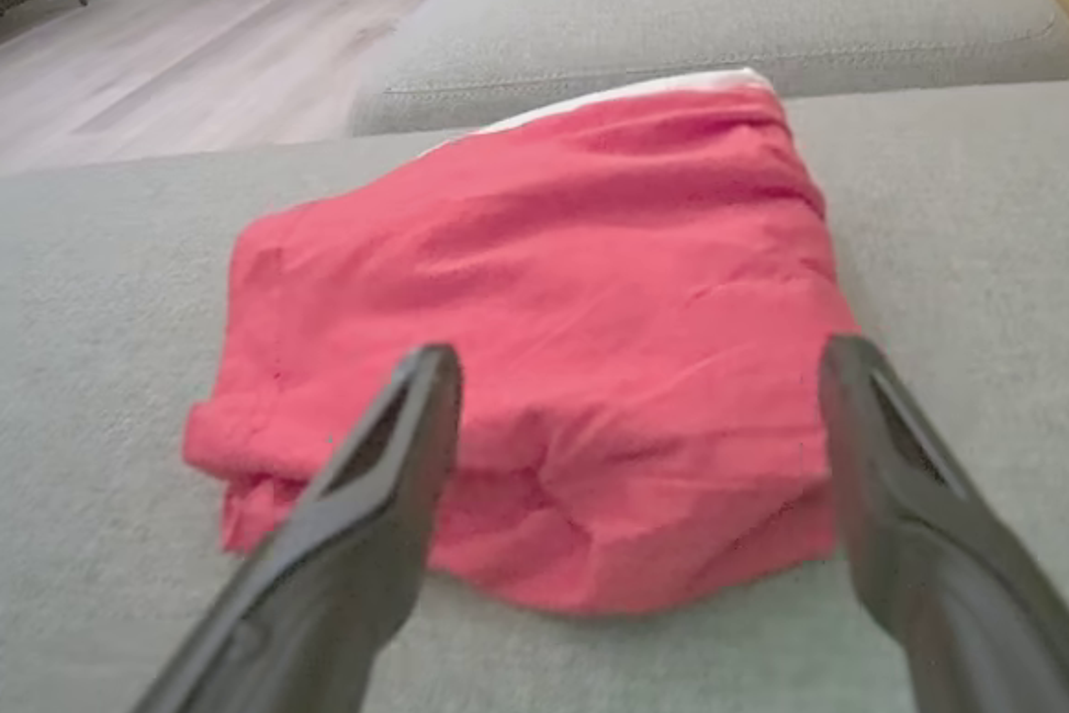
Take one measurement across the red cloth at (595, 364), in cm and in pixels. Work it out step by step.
True size ≈ 16.3 cm
Edge pixels: (198, 467), (844, 300)
Apparent size = √((844 - 198)² + (467 - 300)²) = 667 px
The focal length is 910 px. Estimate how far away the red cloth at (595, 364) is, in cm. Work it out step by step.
Distance from the camera = focal length · true size / apparent size = 910 · 16.3 / 667 = 22.2 cm
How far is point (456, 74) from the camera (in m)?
0.672
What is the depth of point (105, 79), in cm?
203.2
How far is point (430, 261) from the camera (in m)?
0.239
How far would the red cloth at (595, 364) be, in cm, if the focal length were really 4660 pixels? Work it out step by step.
Distance from the camera = focal length · true size / apparent size = 4660 · 16.3 / 667 = 113.9 cm
